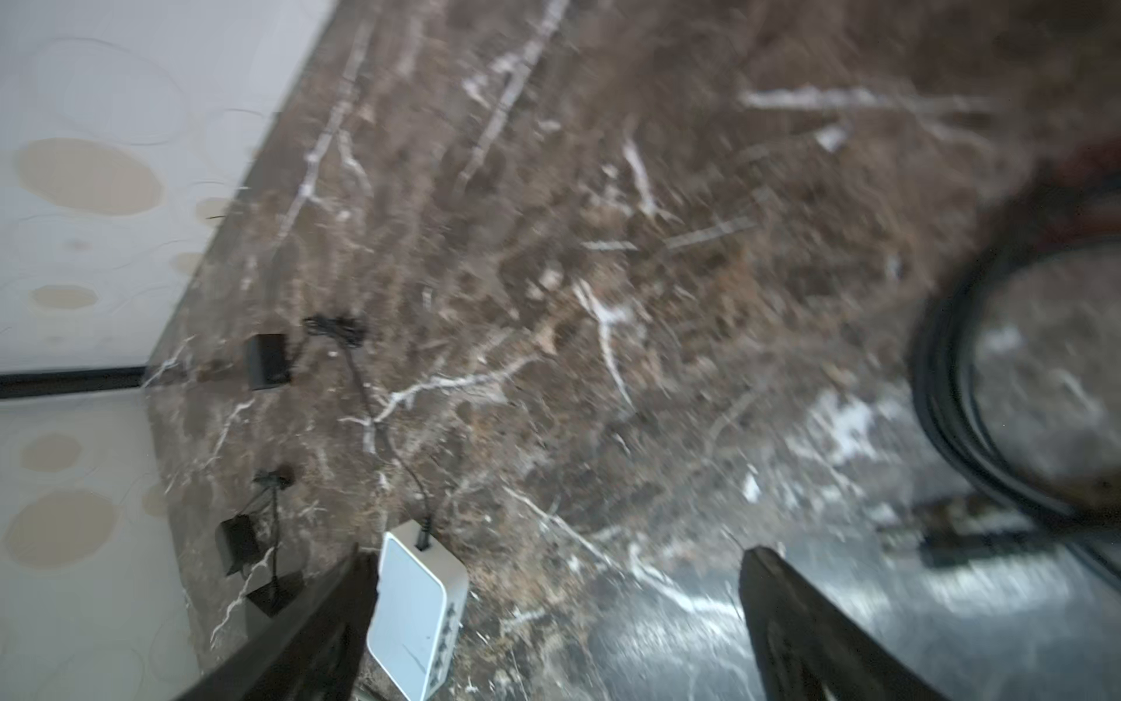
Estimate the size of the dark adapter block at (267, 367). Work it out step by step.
Physical size ≈ 5.1 cm
Endpoints: (264, 334), (270, 387)
Size in the image = √((270 - 264)² + (387 - 334)²) = 53 px
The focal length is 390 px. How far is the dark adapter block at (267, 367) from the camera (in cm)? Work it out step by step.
Depth = focal length · physical size / size in the image = 390 · 5.1 / 53 = 37.5 cm
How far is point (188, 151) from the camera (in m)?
0.438
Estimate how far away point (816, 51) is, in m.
0.163
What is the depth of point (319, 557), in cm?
39.0
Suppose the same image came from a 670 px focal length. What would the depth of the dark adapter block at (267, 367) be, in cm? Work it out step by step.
Depth = focal length · physical size / size in the image = 670 · 5.1 / 53 = 64.5 cm
